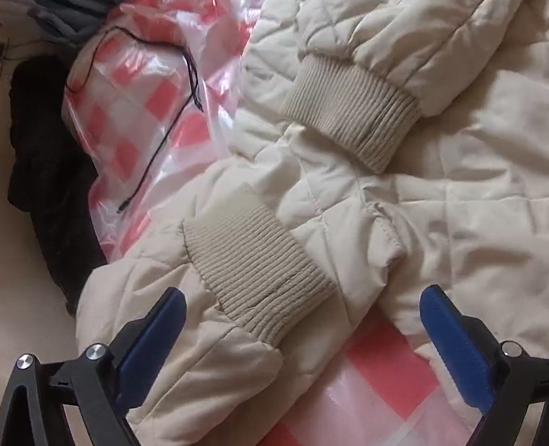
Give the pixel coordinates of the beige quilted jacket. -> <538, 158>
